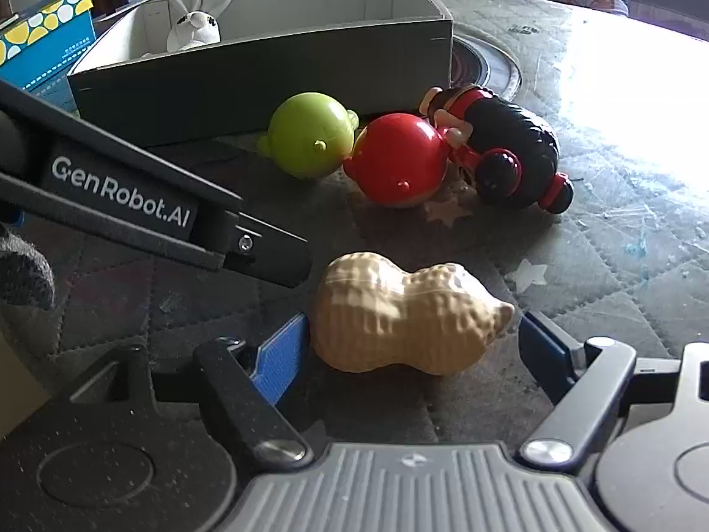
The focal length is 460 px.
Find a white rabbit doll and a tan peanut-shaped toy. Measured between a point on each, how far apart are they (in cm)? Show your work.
White rabbit doll: at (194, 9), depth ≈ 37.4 cm
Tan peanut-shaped toy: at (432, 319), depth ≈ 14.8 cm
Offset across the image ≈ 31.9 cm
Depth offset = 37.4 - 14.8 = 22.6 cm
Distance = √(offset across the image² + depth offset²) = √(31.9² + 22.6²) = 39.1 cm
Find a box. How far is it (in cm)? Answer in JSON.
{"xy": [368, 40], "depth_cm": 28.8}
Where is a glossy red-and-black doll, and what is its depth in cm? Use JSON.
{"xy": [504, 150], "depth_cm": 20.6}
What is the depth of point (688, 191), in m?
0.261
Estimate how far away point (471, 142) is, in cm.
22.1
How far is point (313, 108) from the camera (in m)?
0.235
